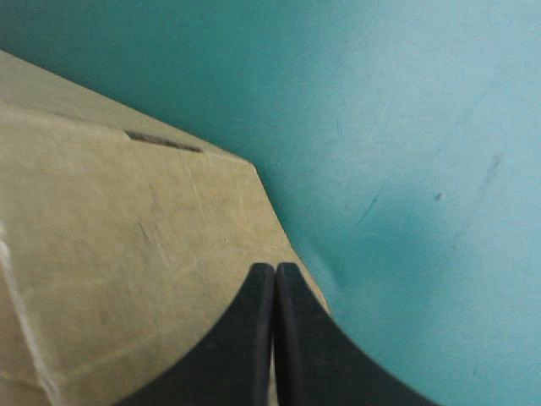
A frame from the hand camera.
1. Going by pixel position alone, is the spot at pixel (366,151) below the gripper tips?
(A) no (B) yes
(A)
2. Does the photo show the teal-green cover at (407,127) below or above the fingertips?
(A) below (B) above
(B)
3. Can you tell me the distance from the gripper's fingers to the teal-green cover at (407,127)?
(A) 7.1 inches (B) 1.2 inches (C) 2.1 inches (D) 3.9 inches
(A)
